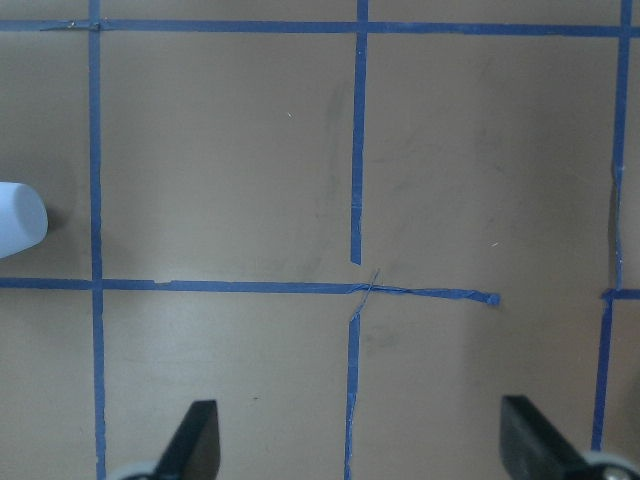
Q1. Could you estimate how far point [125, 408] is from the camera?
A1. roughly 449 mm

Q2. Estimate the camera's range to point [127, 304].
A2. roughly 440 mm

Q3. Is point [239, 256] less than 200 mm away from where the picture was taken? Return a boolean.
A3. false

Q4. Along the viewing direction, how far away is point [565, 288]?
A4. roughly 434 mm

